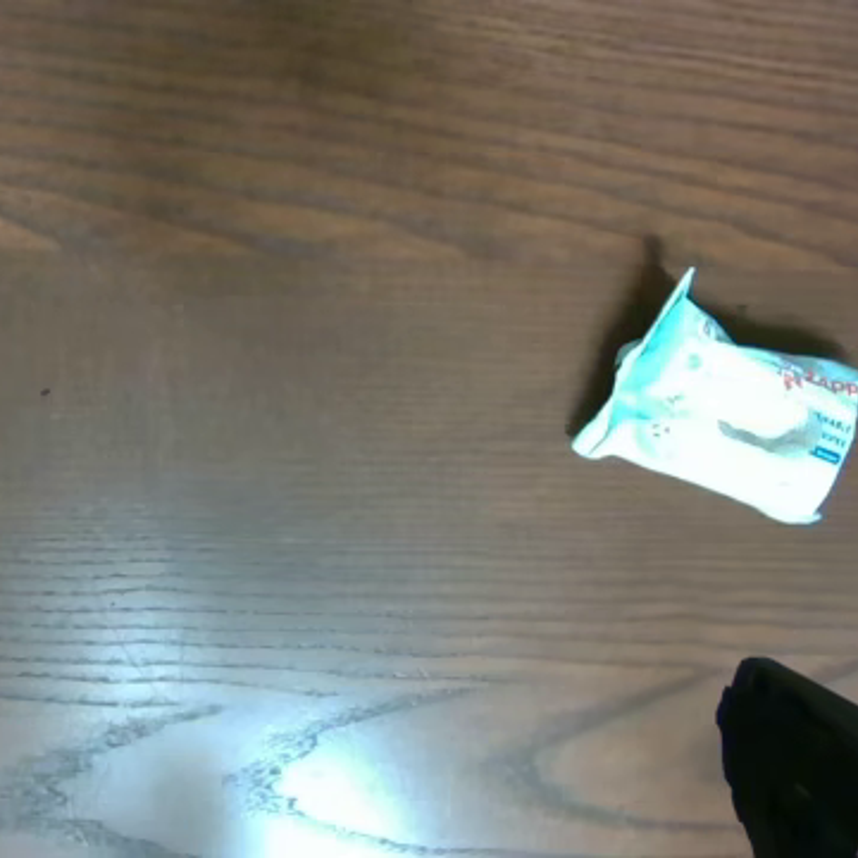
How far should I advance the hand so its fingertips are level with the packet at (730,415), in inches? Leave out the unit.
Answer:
8.2
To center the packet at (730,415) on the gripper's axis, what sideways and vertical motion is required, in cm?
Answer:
15.5 right, then 5.8 down
